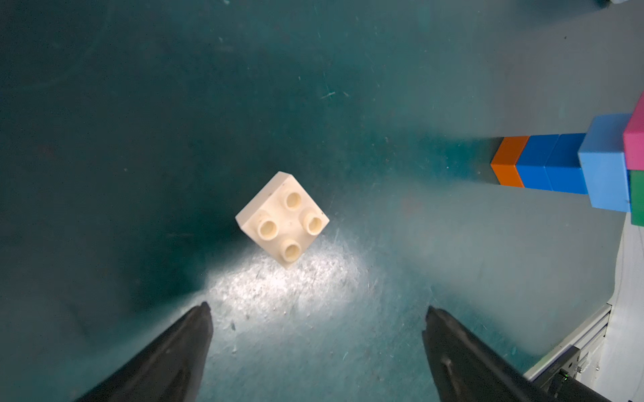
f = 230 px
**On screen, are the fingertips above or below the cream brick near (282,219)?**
The fingertips appear below the cream brick near (282,219) in the picture.

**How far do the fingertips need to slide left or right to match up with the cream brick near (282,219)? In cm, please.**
Taken left-right from the claw, the cream brick near (282,219) is located 1.7cm to the left.

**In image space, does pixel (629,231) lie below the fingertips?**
No.

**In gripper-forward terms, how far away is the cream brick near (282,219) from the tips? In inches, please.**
The along-axis distance from the fingertips to the cream brick near (282,219) works out to 1.0in.

